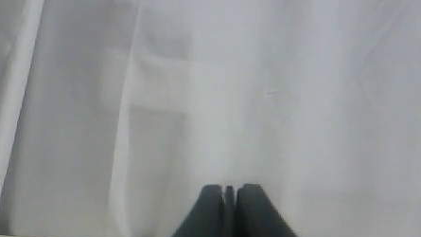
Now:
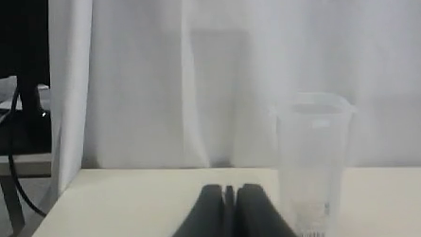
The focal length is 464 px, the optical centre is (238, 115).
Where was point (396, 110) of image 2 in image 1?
[322, 203]
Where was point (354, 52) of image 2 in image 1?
[288, 144]
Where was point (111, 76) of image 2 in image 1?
[38, 141]
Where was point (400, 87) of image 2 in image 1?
[328, 182]
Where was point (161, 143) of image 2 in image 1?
[83, 214]
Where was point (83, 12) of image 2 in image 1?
[18, 77]
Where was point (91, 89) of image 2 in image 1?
[14, 152]
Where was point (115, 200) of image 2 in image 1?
out of view
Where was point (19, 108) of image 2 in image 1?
out of view
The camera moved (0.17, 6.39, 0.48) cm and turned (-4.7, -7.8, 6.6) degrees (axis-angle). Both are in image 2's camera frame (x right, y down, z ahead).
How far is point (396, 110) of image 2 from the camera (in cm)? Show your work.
Same point in image 1: (322, 203)
Lens distortion: small
Without the rotation = (322, 203) rotated by (4.7, 7.8, -6.6) degrees = (396, 152)
Shift in y = 152 - 110 = 42 px
Pixels from centre = 152 - 115 = 37 px
Depth = (focal length * move down - pixels from centre * move ahead) / shift = (464 * 6.39 - 37 * 0.48) / 42 = (2964.96 - 17.76) / 42 = 2947.2 / 42 = 70.2 cm
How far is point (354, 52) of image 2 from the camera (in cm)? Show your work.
Same point in image 1: (288, 144)
Lens distortion: small
Without the rotation = (288, 144) rotated by (4.7, 7.8, -6.6) degrees = (354, 96)
Shift in y = 96 - 52 = 44 px
Pixels from centre = 96 - 115 = -19 px
Depth = (focal length * move down - pixels from centre * move ahead) / shift = (464 * 6.39 - (-19) * 0.48) / 44 = (2964.96 - (-9.12)) / 44 = 2974.08 / 44 = 67.6 cm
